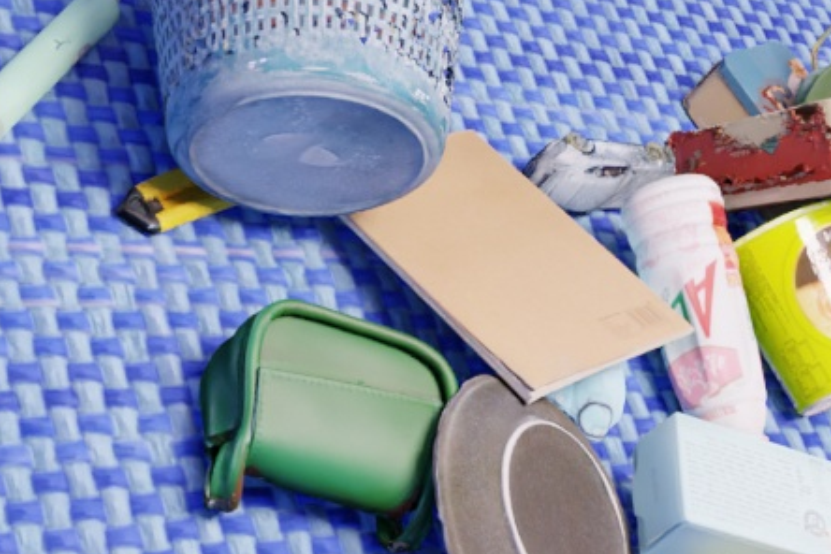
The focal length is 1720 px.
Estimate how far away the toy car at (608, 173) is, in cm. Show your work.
Endpoints: (535, 157), (671, 174)
True size ≈ 9.3 cm
Apparent size = √((671 - 535)² + (174 - 157)²) = 137 px
Distance from the camera = focal length × true size / apparent size = 1720 × 9.3 / 137 = 116.8 cm
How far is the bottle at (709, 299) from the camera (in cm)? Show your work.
Endpoints: (671, 175), (734, 429)
True size ≈ 16.9 cm
Apparent size = √((734 - 671)² + (429 - 175)²) = 262 px
Distance from the camera = focal length × true size / apparent size = 1720 × 16.9 / 262 = 110.9 cm
